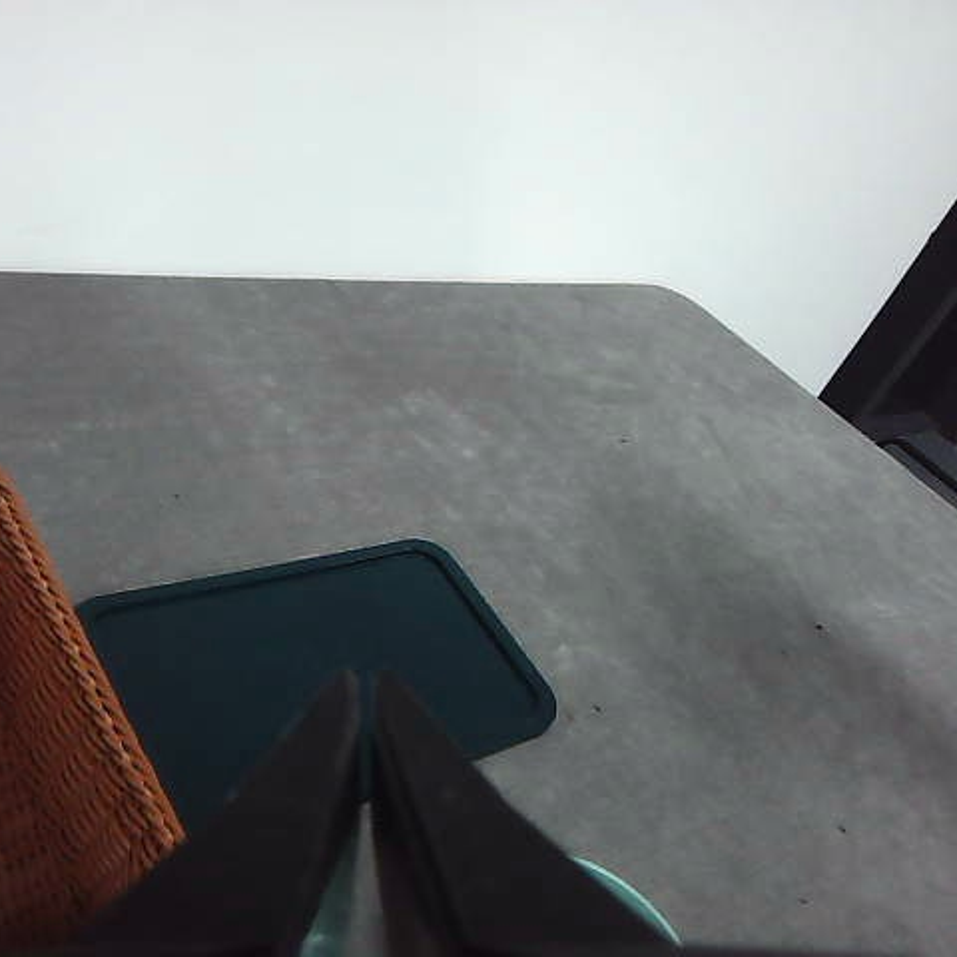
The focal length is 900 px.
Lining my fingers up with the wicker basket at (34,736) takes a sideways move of 15 centimetres left.
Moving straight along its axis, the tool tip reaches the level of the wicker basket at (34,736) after 25 centimetres.
